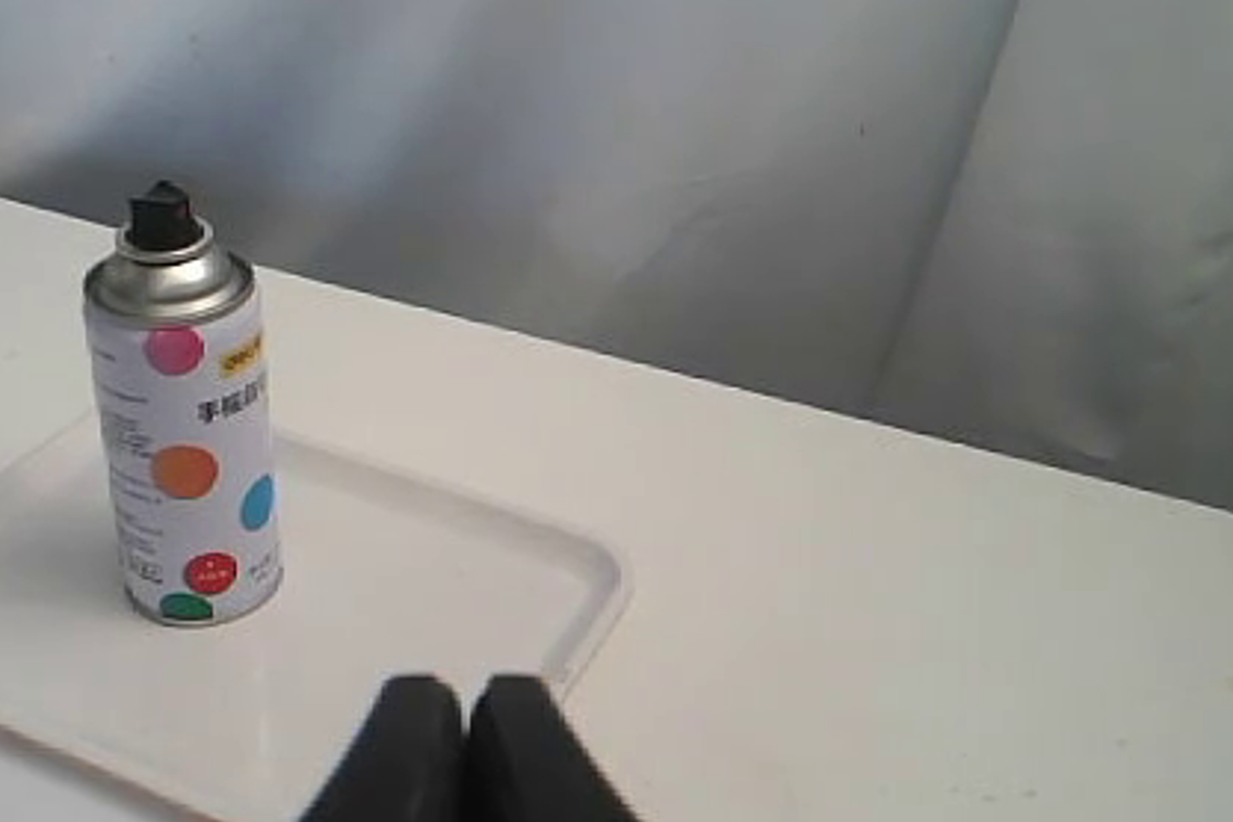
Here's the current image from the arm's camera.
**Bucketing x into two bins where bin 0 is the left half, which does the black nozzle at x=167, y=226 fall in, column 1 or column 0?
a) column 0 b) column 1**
a)

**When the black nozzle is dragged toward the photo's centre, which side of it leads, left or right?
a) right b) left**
a)

